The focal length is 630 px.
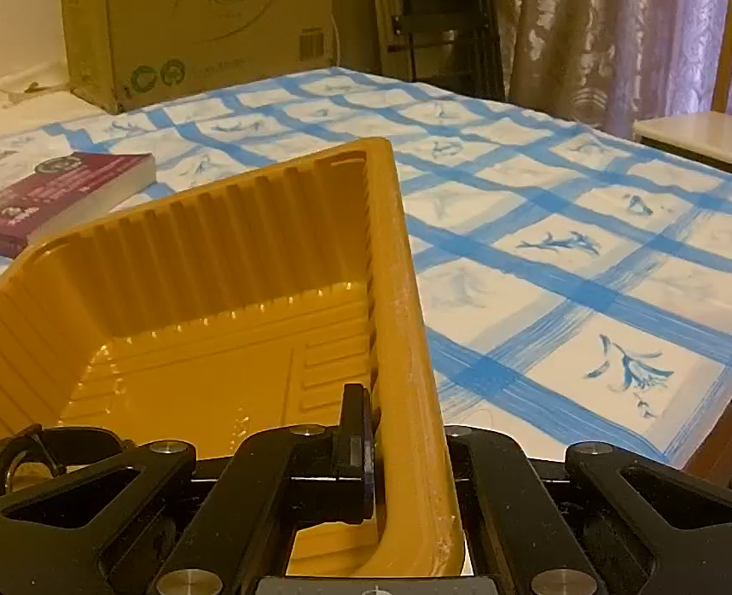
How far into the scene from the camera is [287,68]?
988mm

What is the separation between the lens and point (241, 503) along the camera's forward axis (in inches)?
3.02

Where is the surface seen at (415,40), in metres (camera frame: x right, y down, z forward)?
(0.129, -0.665, 1.563)

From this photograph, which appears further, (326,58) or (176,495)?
(326,58)

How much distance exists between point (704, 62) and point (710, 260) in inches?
43.96

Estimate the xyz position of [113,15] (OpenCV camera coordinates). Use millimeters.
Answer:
(-350, -380, 765)

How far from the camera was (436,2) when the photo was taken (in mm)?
1599

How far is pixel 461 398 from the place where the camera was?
11.83 inches

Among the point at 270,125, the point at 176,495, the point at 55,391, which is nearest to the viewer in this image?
the point at 176,495

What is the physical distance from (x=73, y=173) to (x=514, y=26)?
1498 millimetres

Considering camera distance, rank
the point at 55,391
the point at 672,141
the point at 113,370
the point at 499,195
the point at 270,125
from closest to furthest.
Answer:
the point at 55,391
the point at 113,370
the point at 499,195
the point at 270,125
the point at 672,141

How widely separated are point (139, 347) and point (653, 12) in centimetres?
145.7

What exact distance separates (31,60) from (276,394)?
1202 millimetres

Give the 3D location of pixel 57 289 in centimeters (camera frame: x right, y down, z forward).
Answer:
(-16.0, -0.2, 30.4)

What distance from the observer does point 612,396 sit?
0.970 feet

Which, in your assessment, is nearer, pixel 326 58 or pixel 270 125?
pixel 270 125

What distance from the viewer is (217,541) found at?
6.8cm

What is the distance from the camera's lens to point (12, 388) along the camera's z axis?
235 millimetres

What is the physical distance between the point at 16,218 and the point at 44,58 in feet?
2.89

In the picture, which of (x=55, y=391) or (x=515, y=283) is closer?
(x=55, y=391)

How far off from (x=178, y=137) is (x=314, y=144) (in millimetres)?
157

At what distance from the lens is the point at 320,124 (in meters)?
0.74

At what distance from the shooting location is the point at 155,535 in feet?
0.25
